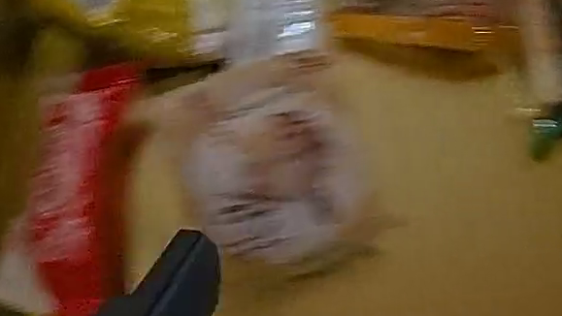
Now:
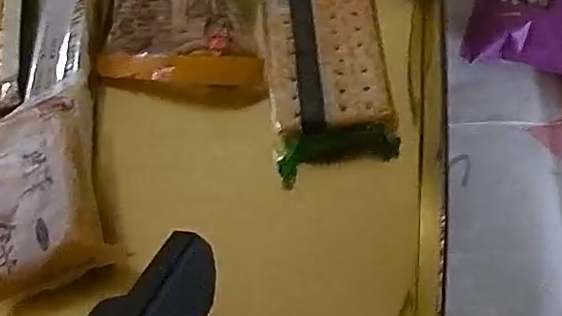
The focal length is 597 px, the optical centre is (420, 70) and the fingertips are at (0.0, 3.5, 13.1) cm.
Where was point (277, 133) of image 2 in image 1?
[543, 104]
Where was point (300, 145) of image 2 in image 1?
out of view
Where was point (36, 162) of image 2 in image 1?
[295, 123]
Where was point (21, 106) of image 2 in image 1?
[239, 60]
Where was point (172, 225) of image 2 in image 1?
[436, 200]
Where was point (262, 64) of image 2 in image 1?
[518, 34]
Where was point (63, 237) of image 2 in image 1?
[352, 209]
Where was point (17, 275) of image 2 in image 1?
[286, 256]
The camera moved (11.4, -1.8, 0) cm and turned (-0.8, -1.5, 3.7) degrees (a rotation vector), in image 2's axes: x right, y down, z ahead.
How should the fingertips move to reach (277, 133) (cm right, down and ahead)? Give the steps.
Same point in image 1: (543, 104)
Lens distortion: small
Without the rotation = (543, 104) rotated by (0.8, 1.5, -3.7) degrees = (561, 87)
Shift in x = 561 - 277 = 284 px
Pixels from centre = 561 - 420 = 141 px
Depth = (focal length · move right - pixels from centre · move ahead) / shift = (597 · 11.4 - 141 · 0) / 284 = (6805.8 - 0) / 284 = 6805.8 / 284 = 24.0 cm
Right of the camera ≈ -5.9 cm
Down from the camera ≈ 2.6 cm
From the fingertips = (right, down, depth) - fingertips = (-5.9, 2.6, 24.0) - (0.0, 3.5, 13.1) = (-5.9, -0.9, 10.9) cm
Would closing now pinch that exact spot? no
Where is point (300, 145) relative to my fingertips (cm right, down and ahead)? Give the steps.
Same point in image 1: out of view, so can't triangulate
Estimated depth ≈ 23.8 cm
Right of the camera = (x - centre x) · depth / focal length = (300 - 420) · 23.8 / 597 = -4.8 cm
Down from the camera = (y - centre y) · depth / focal length = (145 - 70) · 23.8 / 597 = 3.0 cm
From the fingertips = (right, down, depth) - fingertips = (-4.8, 3.0, 23.8) - (0.0, 3.5, 13.1) = (-4.8, -0.5, 10.7) cm
Would closing now pinch that exact spot? no
